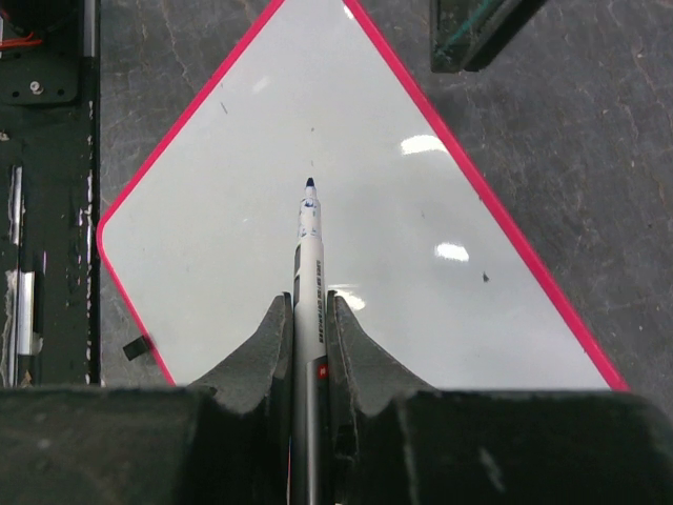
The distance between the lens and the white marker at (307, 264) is 14.7 cm.
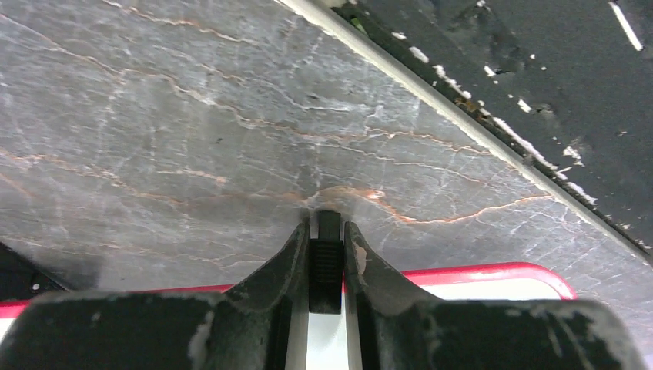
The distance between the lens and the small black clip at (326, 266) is 13.4 cm.
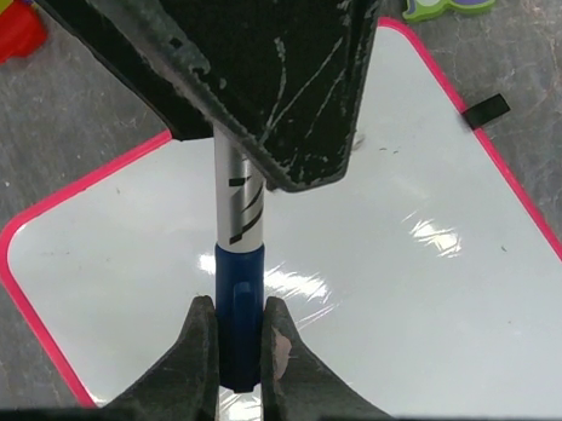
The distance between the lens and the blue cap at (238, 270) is 11.1 cm.
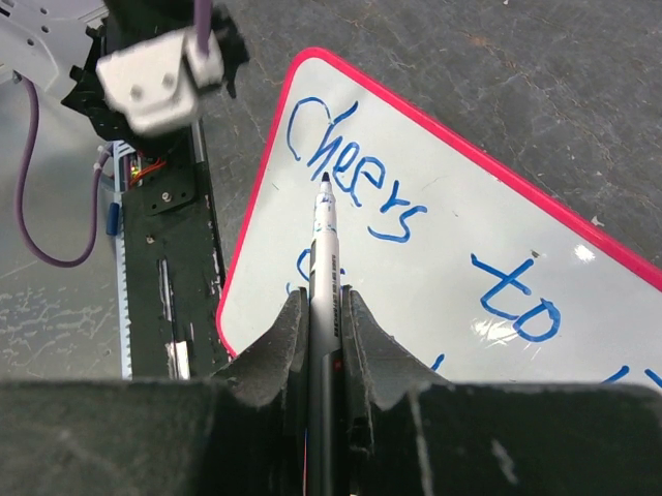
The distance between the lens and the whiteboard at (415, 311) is 26.1 cm.
